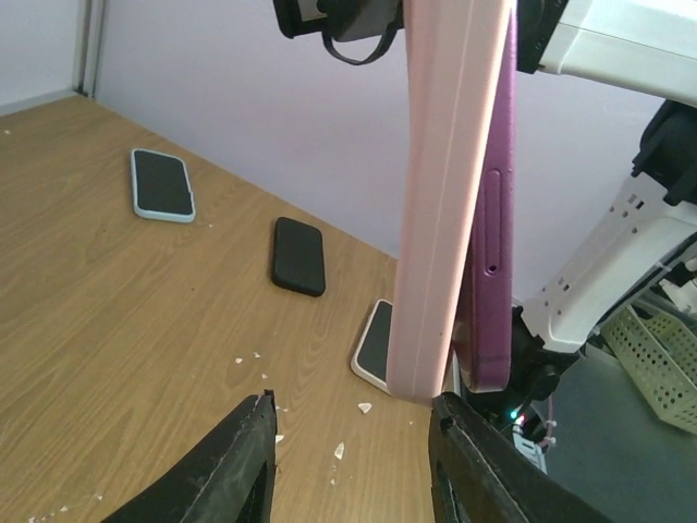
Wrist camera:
> whats closer to the camera the spot at (479,77) or the spot at (327,133)
the spot at (479,77)
> From this vantage point, how far off is the spot at (65,143)? No need to be exact.
23 inches
> depth of the spot at (236,117) relative to the spot at (76,428), how much more
No need to be exact.
16 inches
> In the actual world, the spot at (236,117) is how far from the spot at (65,143)? No need to be exact.
10 inches
> What distance separates the spot at (521,160) from the camera? No need to be exact.
27 inches
> What's the camera's distance to the spot at (51,97)? No need to be exact.
26 inches
> Say how far the spot at (76,428) is from the spot at (327,133). No need to be exact.
22 inches
